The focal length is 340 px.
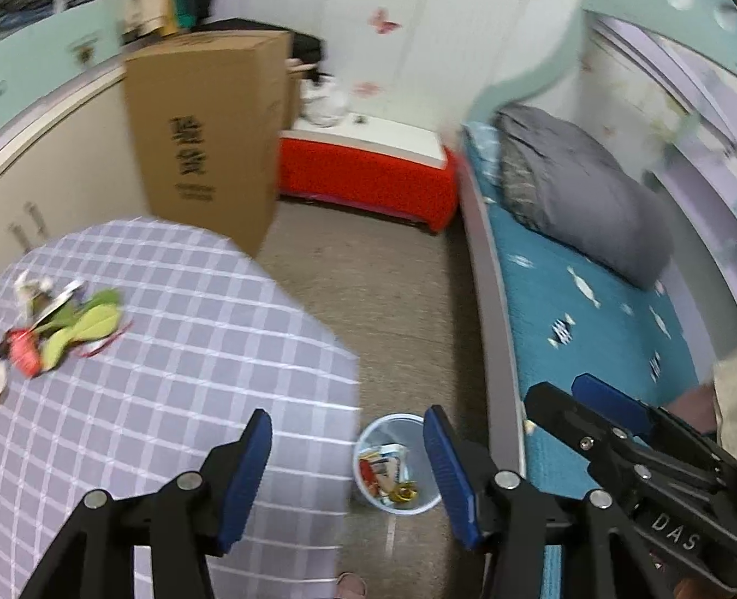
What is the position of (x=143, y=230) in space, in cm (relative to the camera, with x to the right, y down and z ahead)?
(-29.9, -10.1, 37.2)

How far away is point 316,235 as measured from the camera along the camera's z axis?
1.407 meters

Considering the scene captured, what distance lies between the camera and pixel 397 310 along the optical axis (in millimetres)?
1266

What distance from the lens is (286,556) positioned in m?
0.209

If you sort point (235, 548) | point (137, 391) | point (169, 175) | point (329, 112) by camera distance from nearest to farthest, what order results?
point (235, 548) → point (137, 391) → point (169, 175) → point (329, 112)

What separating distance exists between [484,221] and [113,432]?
1.147 m

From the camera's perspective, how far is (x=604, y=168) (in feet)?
3.439

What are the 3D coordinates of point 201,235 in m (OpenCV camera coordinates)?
(-0.211, -0.086, 0.386)

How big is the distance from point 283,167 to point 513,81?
3.629 feet

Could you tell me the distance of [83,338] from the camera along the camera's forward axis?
255 millimetres

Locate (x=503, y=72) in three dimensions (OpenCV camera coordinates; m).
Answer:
(0.621, -1.034, 1.174)

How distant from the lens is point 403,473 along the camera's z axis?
863 mm

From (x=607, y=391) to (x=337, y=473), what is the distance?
223 mm

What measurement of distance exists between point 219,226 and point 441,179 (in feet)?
2.927

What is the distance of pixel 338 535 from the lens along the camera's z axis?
0.234 meters

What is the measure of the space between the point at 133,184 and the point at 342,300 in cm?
89.1

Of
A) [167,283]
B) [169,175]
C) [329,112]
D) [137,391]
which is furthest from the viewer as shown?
[329,112]

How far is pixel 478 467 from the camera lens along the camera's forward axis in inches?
3.18

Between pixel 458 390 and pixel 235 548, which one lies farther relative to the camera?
pixel 458 390

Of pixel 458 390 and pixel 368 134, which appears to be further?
pixel 368 134

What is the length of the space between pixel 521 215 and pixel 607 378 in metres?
0.598

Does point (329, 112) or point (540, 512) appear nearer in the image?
point (540, 512)

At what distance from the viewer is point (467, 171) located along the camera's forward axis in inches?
52.28
